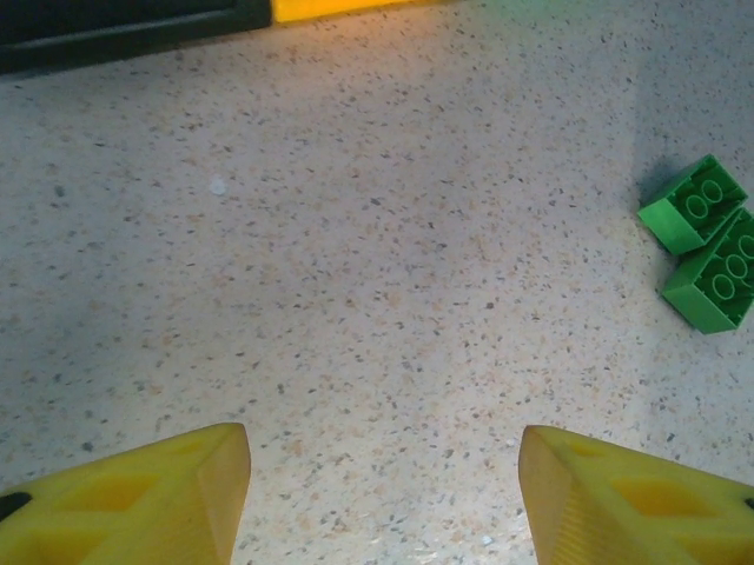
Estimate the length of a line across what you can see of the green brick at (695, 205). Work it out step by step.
Real size ≈ 5.3 cm
Edges: (659, 238), (729, 176)
Apparent size = √((729 - 659)² + (238 - 176)²) = 94 px
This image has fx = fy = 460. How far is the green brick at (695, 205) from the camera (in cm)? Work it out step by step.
Distance = focal length · real size / apparent size = 460 · 5.3 / 94 = 25.9 cm
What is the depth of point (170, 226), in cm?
19.8
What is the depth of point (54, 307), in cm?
17.9
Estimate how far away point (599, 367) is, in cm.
22.5
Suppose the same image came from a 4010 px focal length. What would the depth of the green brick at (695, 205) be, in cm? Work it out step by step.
Distance = focal length · real size / apparent size = 4010 · 5.3 / 94 = 226.1 cm
